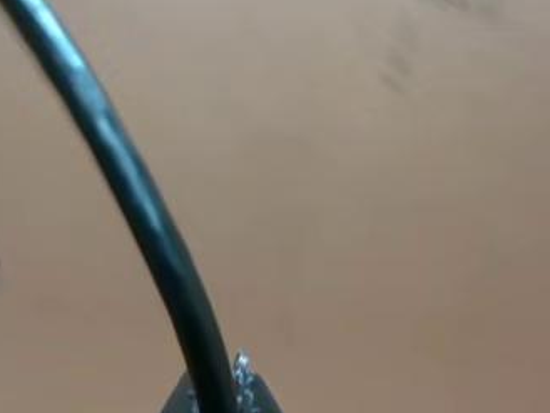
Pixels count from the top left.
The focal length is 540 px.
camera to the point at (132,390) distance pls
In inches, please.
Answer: 26.6
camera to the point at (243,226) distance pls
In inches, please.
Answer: 25.4
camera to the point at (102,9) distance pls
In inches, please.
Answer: 21.4
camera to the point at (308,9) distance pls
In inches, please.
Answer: 23.2
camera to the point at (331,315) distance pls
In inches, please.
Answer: 27.8
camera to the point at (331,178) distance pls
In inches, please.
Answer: 25.7
